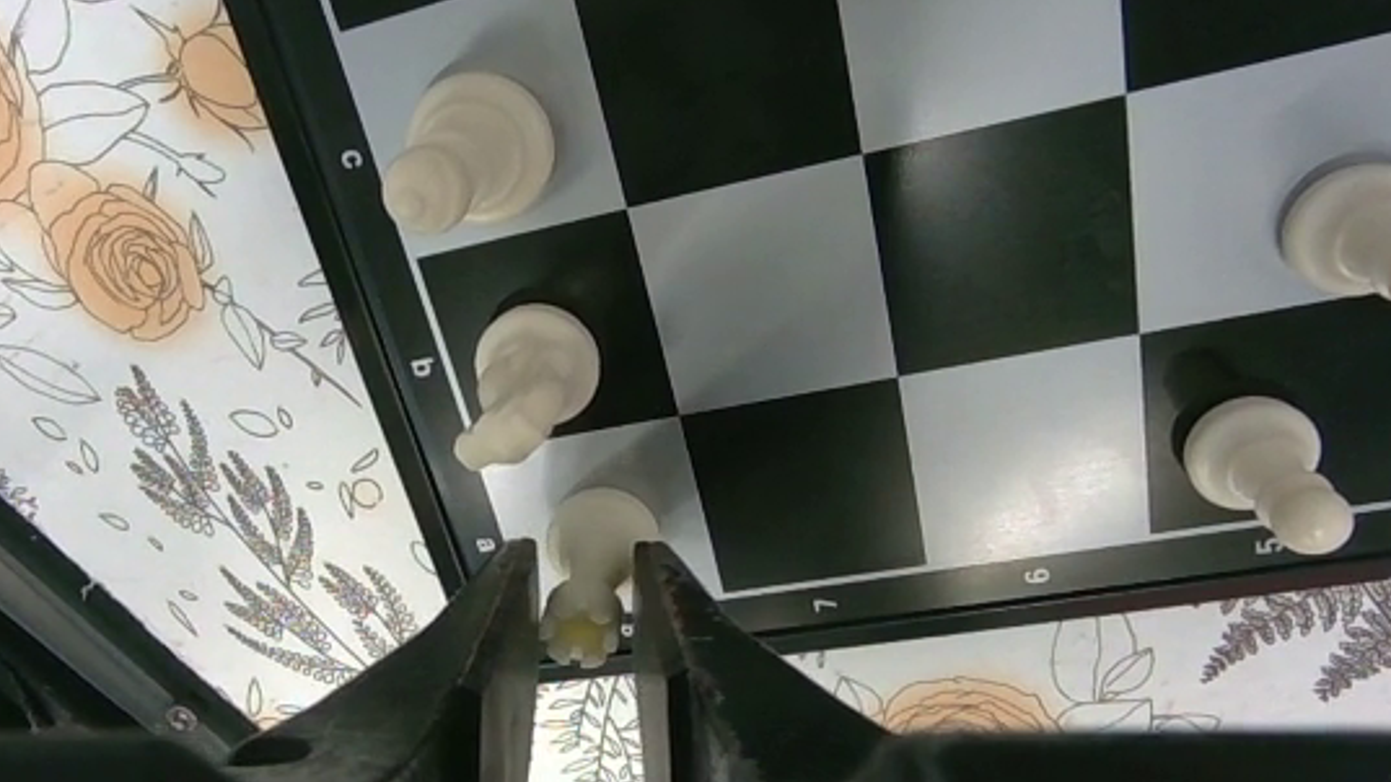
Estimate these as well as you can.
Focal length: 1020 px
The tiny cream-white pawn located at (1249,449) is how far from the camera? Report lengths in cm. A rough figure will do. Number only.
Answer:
13
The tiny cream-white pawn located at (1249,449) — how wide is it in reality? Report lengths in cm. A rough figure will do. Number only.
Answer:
2
